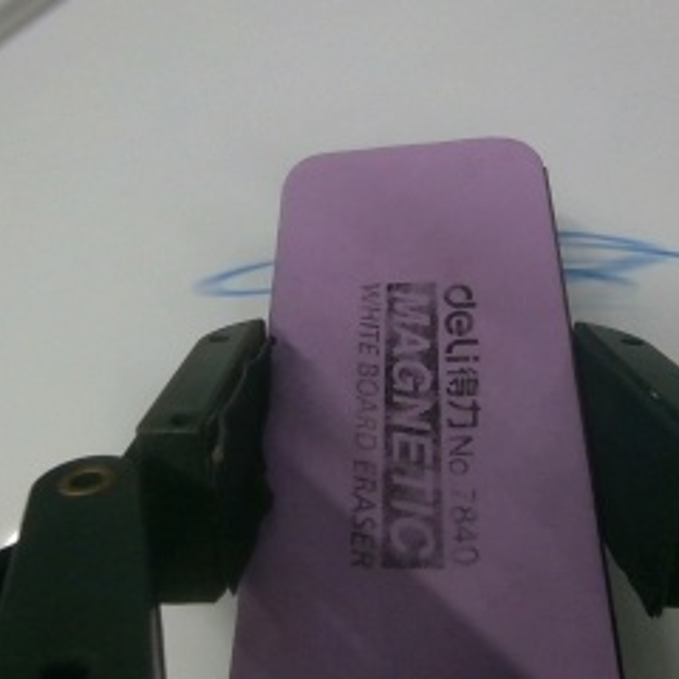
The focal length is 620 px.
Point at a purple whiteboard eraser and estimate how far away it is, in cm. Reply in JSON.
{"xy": [425, 572], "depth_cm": 7.5}
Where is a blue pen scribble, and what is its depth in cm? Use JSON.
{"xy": [604, 258], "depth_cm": 13.5}
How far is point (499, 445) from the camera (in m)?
0.080
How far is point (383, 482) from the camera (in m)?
0.081
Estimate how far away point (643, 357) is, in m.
0.081
